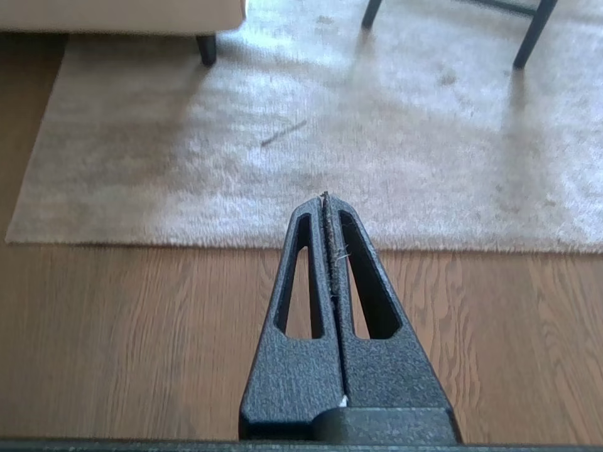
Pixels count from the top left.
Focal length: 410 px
<question>Distance of point [336, 45] from the lens in millimetres? Number only.</question>
<answer>960</answer>
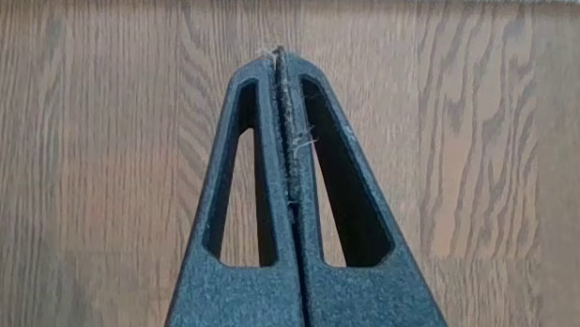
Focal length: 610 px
<question>Distance of point [112, 210] from the lens in millimetres? Number only.</question>
<answer>607</answer>
